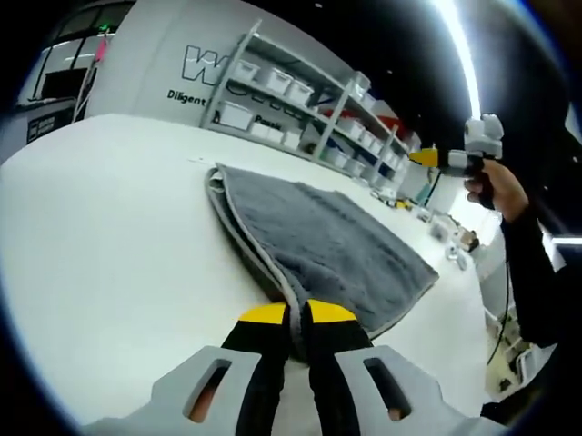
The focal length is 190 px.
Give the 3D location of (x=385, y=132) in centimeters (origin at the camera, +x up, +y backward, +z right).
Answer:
(166.2, -321.8, 176.7)

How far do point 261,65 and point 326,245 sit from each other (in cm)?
274.6

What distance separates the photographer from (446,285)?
0.30 m

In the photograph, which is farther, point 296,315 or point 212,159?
point 212,159

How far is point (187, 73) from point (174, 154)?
2.39 m

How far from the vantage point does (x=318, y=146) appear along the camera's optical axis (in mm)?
2560

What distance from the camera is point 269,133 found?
2.39 meters

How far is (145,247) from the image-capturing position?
0.11 meters

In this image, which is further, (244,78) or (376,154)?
(376,154)

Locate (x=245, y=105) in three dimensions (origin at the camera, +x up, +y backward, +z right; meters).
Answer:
(1.532, -2.281, -0.671)

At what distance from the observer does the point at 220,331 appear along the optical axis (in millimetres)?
91

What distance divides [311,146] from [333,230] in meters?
3.13

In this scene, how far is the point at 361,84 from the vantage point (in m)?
2.32

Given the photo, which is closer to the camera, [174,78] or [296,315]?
[296,315]

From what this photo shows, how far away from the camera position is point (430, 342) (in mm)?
135

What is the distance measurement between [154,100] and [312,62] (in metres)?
2.35

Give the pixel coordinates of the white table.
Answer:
[109, 246]

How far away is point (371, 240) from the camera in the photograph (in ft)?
1.02
